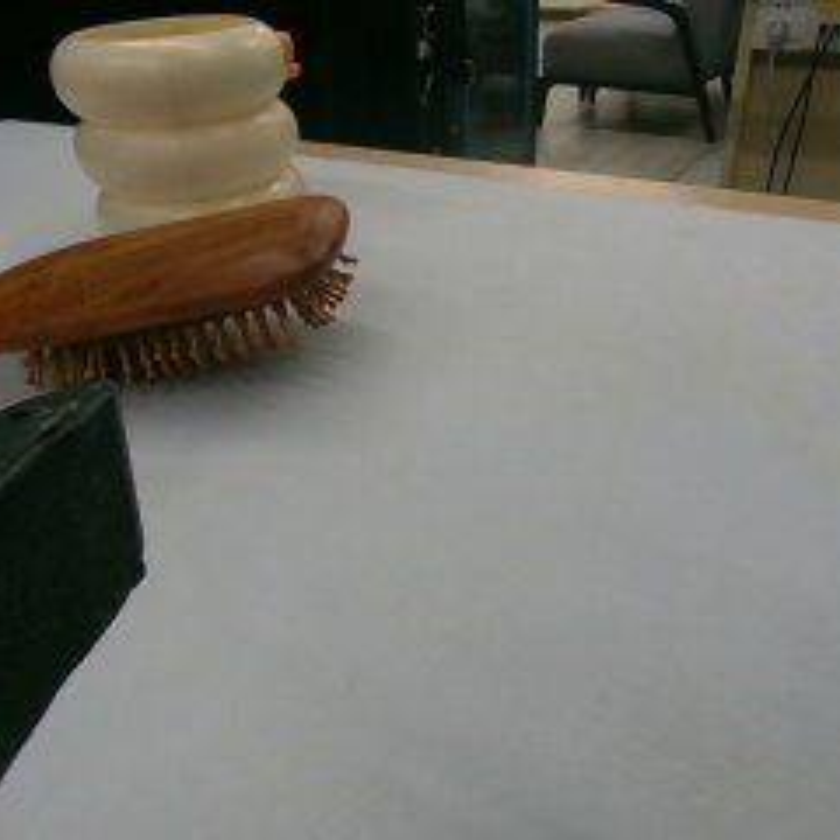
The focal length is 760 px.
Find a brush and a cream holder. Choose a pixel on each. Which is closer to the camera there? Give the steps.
Brush: at (155, 302), depth ≈ 23.9 cm
Cream holder: at (166, 82), depth ≈ 31.1 cm
Compare the depths: 23.9 < 31.1
Closer: brush
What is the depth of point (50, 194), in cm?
47.2
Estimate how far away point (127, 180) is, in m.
0.336
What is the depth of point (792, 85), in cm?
136.3
